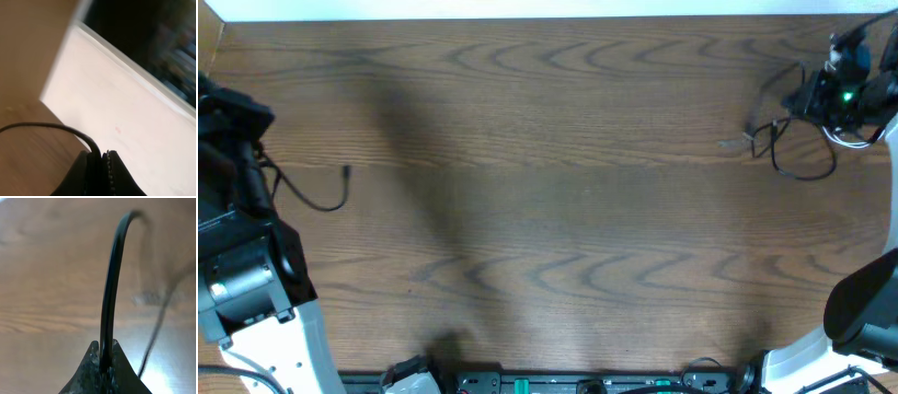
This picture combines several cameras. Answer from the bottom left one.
Input: Camera-to-pixel x=18, y=369 range?
Output: I'd say 43.3 centimeters.
Input: Pixel x=195, y=268 is how far from the camera?
Output: The camera is 25.5 centimeters from pixel x=195, y=268.
Input: Which is closest to the camera between pixel x=136, y=382 and pixel x=90, y=297?
Output: Closer: pixel x=136, y=382
Input: Between pixel x=76, y=213 and pixel x=132, y=369, which is at greater depth?
Output: Pixel x=76, y=213 is the more distant one.
Input: What's the camera's distance to pixel x=138, y=273?
Output: Maybe 29.4 centimeters.
